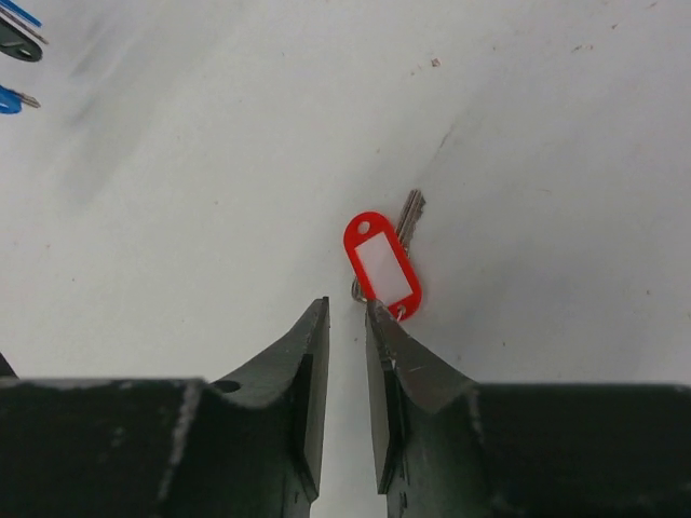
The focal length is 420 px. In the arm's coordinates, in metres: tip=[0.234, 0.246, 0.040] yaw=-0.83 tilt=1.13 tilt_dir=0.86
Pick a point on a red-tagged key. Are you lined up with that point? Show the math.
Red-tagged key: pixel (382, 267)
Going straight down, the gripper lands at: (366, 317)
Offset right in the image ≈ 0.009 m
Offset up in the image ≈ 0.020 m
Image right, in the arm's axes = (cos(yaw), sin(yaw)) = (cos(-0.83), sin(-0.83)) = (0.675, -0.738)
Image up, in the arm's axes = (-sin(yaw), cos(yaw)) = (0.738, 0.675)
Move = offset right × image right + offset up × image up = 0.009 × (0.675, -0.738) + 0.020 × (0.738, 0.675) = (0.021, 0.007) m
Target = tip + move = (0.234, 0.246) + (0.021, 0.007) = (0.255, 0.253) m
Distance to move = √(0.021² + 0.007²) = 0.022 m
Lined up (within 0.02 m)? 0.022 ≥ 0.02, so no
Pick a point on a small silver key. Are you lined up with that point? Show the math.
Small silver key: pixel (411, 213)
Going straight down, the gripper lands at: (366, 317)
Offset right in the image ≈ 0.021 m
Offset up in the image ≈ 0.043 m
Image right, in the arm's axes = (cos(yaw), sin(yaw)) = (cos(-0.83), sin(-0.83)) = (0.675, -0.738)
Image up, in the arm's axes = (-sin(yaw), cos(yaw)) = (0.738, 0.675)
Move = offset right × image right + offset up × image up = 0.021 × (0.675, -0.738) + 0.043 × (0.738, 0.675) = (0.046, 0.014) m
Target = tip + move = (0.234, 0.246) + (0.046, 0.014) = (0.280, 0.260) m
Distance to move = √(0.046² + 0.014²) = 0.048 m
Lined up (within 0.02 m)? 0.048 ≥ 0.02, so no
